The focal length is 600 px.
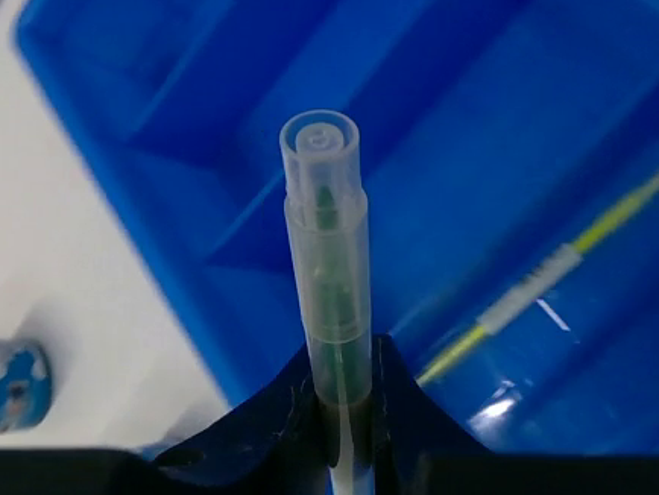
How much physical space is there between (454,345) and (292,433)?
177mm

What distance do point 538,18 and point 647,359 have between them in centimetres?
14.6

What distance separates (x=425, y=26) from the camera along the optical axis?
23.3 cm

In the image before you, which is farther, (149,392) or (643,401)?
(149,392)

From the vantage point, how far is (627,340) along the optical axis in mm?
220

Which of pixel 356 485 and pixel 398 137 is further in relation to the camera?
pixel 398 137

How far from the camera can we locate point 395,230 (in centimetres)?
27.9

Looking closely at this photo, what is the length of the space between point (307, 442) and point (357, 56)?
0.787ft

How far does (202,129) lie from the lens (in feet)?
1.053

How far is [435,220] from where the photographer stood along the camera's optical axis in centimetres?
26.9

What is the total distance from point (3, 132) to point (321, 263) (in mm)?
460

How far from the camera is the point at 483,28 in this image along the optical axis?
250 millimetres

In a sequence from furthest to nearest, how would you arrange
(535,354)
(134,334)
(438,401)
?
(134,334) > (438,401) > (535,354)

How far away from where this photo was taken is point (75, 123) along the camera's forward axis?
0.287 metres

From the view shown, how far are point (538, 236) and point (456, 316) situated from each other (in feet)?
0.156

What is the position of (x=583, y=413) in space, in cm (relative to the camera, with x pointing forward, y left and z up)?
(22.6, -10.1, -6.6)

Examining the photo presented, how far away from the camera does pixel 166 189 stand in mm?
291

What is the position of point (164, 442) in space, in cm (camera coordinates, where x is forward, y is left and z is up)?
(35.2, 9.7, -11.5)

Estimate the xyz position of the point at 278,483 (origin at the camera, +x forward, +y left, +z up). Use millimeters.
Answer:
(72, 6, -29)

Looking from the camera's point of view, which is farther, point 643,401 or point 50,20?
point 50,20

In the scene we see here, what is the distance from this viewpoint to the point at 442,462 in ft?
0.109

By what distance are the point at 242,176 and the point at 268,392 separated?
241 millimetres

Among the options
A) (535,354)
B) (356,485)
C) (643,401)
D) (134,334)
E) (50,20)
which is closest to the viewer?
(356,485)
